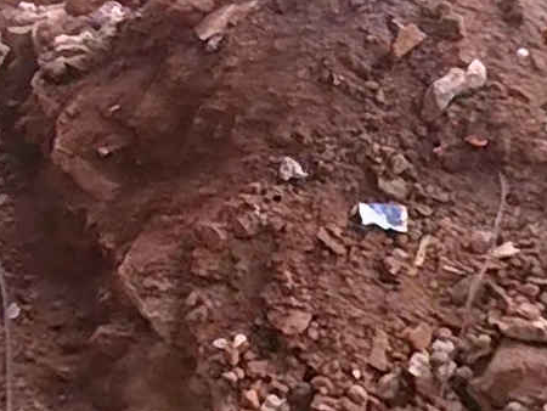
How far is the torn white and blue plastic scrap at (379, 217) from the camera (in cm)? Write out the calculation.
Edge pixels: (358, 215), (408, 217)
Physical size: about 6.2 cm
Apparent size = sqrt((408 - 358)^2 + (217 - 215)^2) = 50 px
Focal length: about 690 px
Distance from the camera = focal length * physical size / apparent size = 690 * 6.2 / 50 = 85.6 cm
